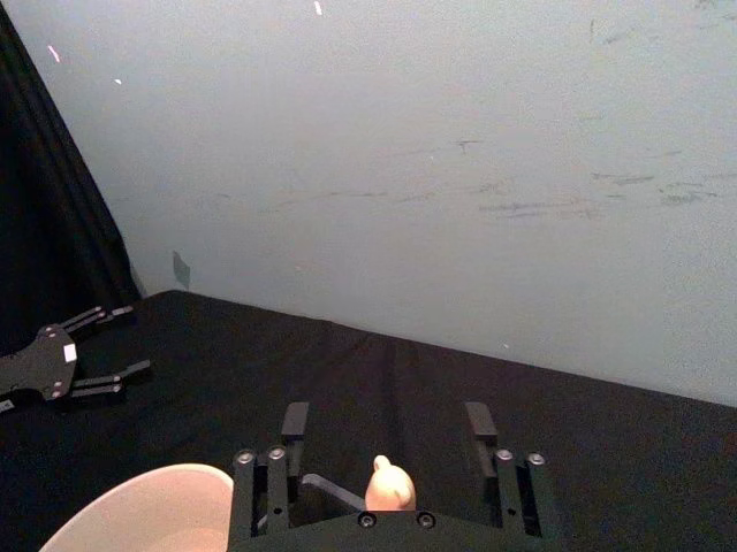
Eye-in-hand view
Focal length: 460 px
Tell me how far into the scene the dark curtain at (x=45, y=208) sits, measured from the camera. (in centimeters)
Roughly 88.3cm
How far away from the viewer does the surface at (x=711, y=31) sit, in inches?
Roughly 10.5in
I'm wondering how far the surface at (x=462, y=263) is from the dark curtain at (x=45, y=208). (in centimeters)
Roughly 85.4cm
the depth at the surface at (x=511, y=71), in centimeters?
Roughly 34.3cm
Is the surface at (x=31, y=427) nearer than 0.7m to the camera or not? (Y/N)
Y
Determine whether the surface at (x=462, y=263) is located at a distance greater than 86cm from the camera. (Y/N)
N
